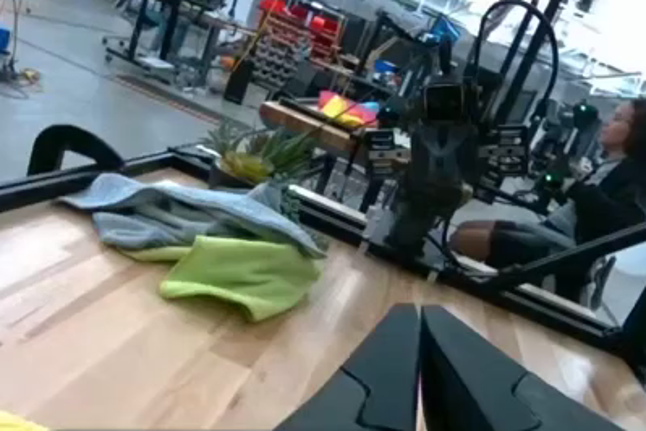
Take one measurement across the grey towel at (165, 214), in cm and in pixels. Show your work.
Actual span ~ 21.8 cm
Edge pixels: (81, 209), (294, 223)
Apparent span = sqrt((294 - 81)**2 + (223 - 209)**2) = 213 px
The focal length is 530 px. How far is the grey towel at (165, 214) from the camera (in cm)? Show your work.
Distance from the camera = focal length * actual span / apparent span = 530 * 21.8 / 213 = 54.2 cm
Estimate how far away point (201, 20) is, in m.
4.964
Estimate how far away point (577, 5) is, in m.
4.689
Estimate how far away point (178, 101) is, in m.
4.918
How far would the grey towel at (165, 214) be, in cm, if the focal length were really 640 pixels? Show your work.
Distance from the camera = focal length * actual span / apparent span = 640 * 21.8 / 213 = 65.5 cm
